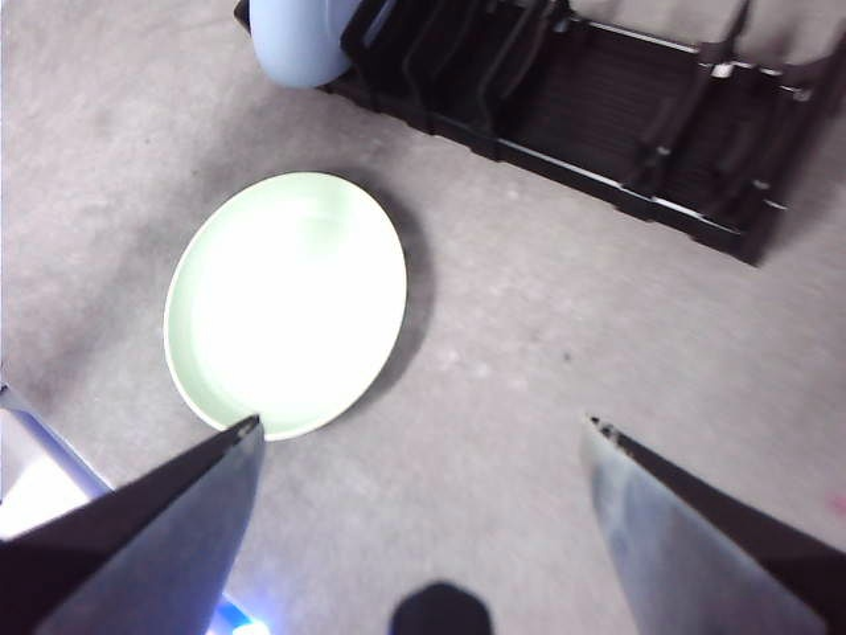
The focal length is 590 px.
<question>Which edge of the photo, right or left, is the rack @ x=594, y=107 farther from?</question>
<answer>Left.</answer>
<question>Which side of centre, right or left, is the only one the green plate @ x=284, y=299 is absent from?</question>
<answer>Right.</answer>
